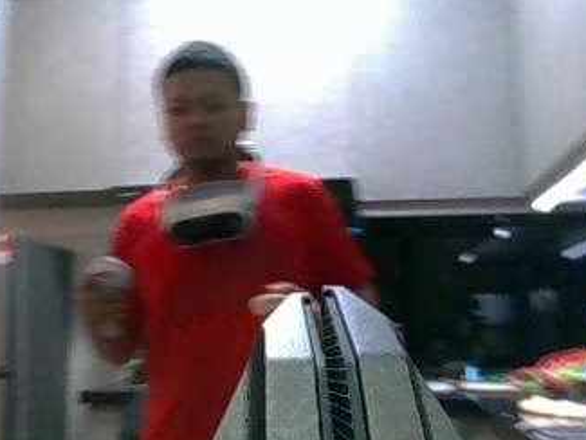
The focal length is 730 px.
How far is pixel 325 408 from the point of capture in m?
0.085

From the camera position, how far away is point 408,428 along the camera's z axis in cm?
8.2

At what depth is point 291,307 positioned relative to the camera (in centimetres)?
10.7

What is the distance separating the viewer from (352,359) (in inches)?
3.56

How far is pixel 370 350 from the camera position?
0.092m

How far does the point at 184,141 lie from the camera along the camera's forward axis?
122.7cm

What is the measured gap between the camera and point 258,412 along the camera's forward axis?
0.086 metres

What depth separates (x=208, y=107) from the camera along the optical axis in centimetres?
121.3
